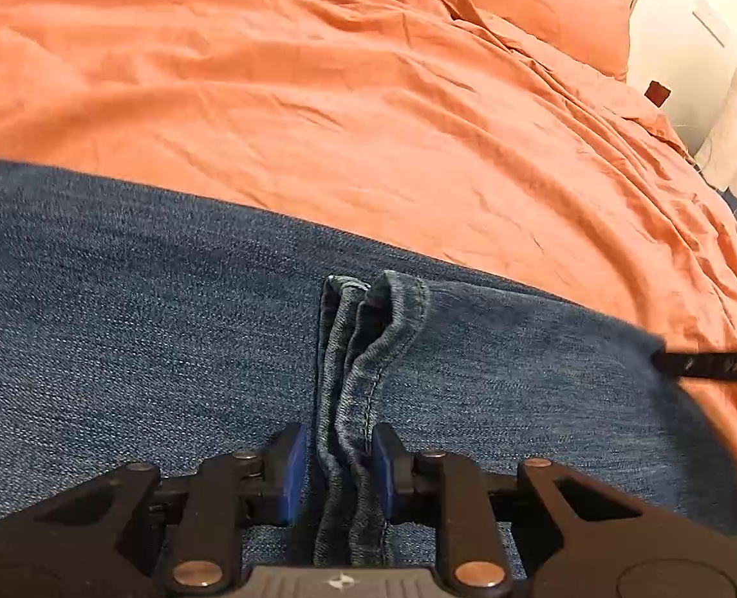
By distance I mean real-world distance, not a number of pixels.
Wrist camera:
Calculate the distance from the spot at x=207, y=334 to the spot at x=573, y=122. 56.8 centimeters
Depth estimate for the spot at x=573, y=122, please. 55.6 centimeters
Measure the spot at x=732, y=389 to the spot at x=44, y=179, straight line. 45.6 centimeters
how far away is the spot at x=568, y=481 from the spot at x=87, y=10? 45.8 centimeters
